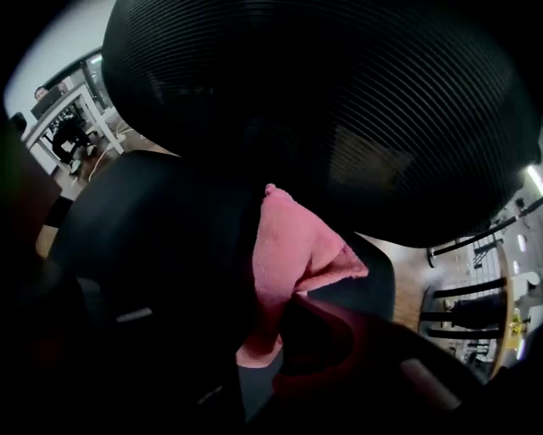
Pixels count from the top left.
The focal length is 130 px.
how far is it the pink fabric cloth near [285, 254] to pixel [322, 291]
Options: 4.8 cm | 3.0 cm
4.8 cm
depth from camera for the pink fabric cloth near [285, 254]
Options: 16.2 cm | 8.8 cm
8.8 cm
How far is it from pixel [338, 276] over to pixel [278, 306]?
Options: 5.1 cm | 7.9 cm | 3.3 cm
5.1 cm
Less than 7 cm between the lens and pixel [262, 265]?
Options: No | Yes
No
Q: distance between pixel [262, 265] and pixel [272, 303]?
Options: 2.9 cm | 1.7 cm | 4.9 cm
2.9 cm
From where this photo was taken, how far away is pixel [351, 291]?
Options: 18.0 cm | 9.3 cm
9.3 cm
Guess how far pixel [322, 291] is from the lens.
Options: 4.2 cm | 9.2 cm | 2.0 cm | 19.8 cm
9.2 cm
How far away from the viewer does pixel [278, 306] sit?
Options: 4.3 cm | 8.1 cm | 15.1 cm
8.1 cm
